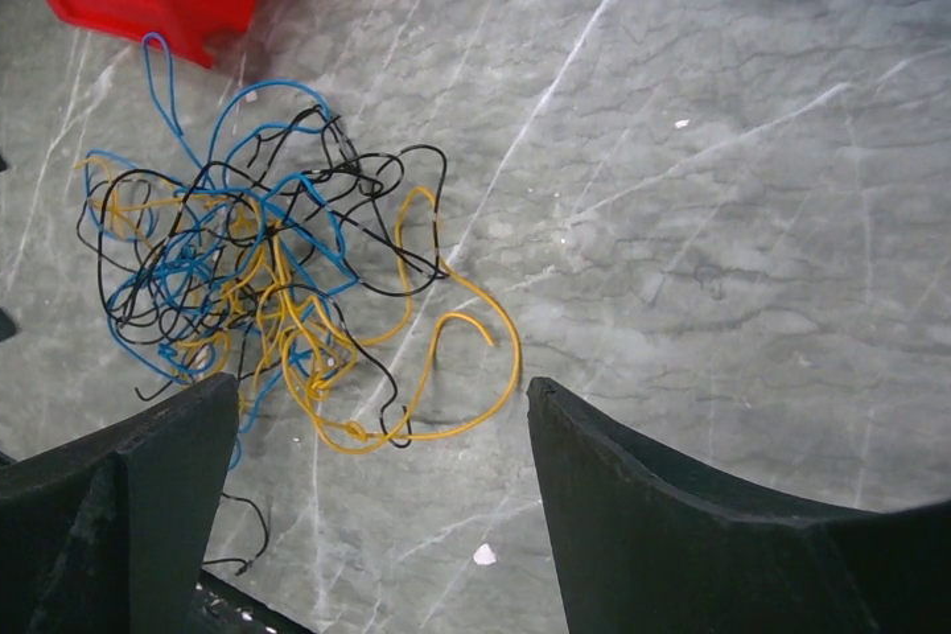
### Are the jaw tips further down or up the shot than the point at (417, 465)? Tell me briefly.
In the shot, the jaw tips appear further up.

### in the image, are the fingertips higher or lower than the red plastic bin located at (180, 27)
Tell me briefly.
The fingertips are lower in the image.

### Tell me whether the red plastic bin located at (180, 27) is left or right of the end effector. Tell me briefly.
left

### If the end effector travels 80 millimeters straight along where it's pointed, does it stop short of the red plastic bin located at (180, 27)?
Yes

